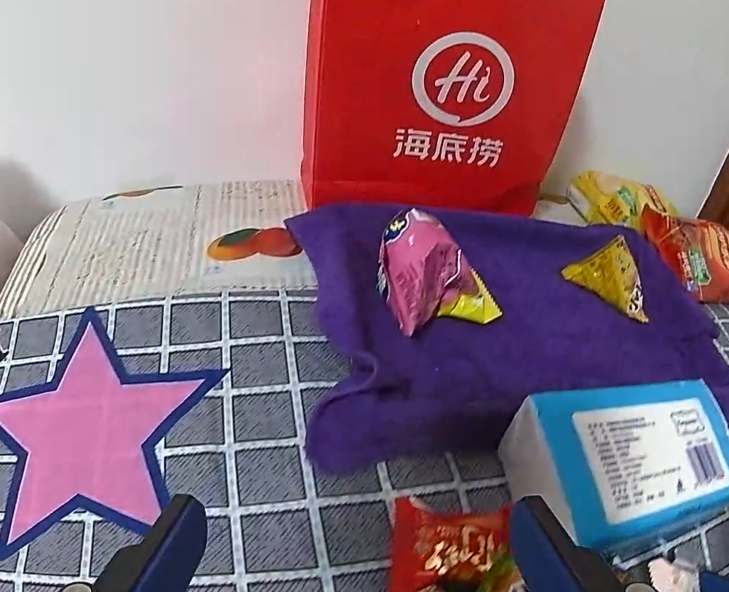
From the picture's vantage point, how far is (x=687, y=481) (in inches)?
7.57

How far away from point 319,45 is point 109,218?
26.2 cm

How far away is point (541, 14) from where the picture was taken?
294 millimetres

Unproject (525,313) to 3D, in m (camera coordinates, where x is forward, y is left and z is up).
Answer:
(0.356, -0.130, -0.011)

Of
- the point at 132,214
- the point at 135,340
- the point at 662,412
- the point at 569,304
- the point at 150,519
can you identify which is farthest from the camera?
the point at 132,214

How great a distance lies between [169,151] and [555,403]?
1.384 feet

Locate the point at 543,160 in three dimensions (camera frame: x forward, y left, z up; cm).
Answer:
(39.7, -16.6, 13.3)

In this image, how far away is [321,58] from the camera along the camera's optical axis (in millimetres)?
307

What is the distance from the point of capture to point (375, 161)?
0.378m

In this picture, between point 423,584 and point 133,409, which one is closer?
point 423,584

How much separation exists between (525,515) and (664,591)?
158 mm

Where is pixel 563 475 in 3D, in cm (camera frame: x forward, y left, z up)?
(19.1, -9.6, -8.2)

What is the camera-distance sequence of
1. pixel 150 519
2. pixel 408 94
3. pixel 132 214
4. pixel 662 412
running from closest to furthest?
pixel 150 519 → pixel 662 412 → pixel 408 94 → pixel 132 214

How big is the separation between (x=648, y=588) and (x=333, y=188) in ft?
1.210

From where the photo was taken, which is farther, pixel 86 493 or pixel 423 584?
pixel 86 493

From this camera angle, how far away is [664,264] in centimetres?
39.8

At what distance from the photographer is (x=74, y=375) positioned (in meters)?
0.259

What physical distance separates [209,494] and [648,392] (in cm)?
26.3

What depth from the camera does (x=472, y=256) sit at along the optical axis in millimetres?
397

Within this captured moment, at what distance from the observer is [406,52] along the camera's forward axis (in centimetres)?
31.0

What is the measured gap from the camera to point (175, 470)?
0.225m

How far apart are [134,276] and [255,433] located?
0.185 metres

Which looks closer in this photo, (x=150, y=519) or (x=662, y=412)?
(x=150, y=519)
